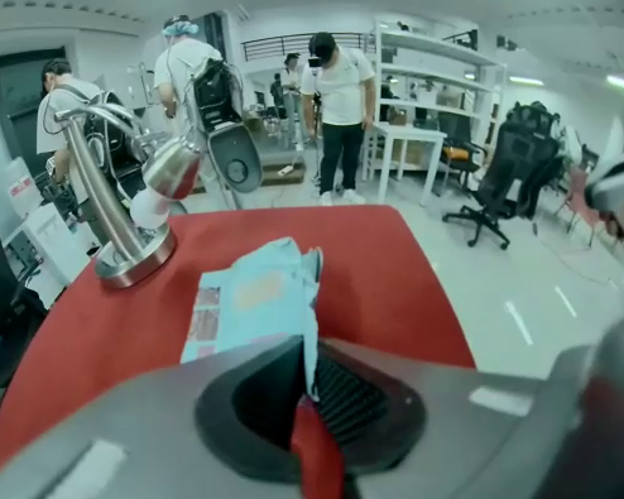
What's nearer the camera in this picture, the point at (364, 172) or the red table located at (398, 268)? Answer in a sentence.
Between the point at (364, 172) and the red table located at (398, 268), the one more in the foreground is the red table located at (398, 268).
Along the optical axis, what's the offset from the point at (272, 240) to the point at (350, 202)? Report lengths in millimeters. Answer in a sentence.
The point at (350, 202) sits deeper in the scene than the point at (272, 240), by 1709 millimetres.
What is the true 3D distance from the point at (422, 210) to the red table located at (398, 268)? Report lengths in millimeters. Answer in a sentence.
distance from the point at (422, 210) to the red table located at (398, 268) is roughly 1972 millimetres
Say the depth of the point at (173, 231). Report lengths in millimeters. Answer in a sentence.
Seen from the camera, the point at (173, 231) lies at a depth of 285 millimetres.
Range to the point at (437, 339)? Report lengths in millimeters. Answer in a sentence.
From the look of it, the point at (437, 339) is 150 millimetres from the camera.
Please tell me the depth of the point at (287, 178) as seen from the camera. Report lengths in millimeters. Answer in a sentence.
From the lens, the point at (287, 178) is about 2374 millimetres away.
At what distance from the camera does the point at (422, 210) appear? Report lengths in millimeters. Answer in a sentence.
Relative to the camera, the point at (422, 210) sits at a depth of 1830 millimetres.
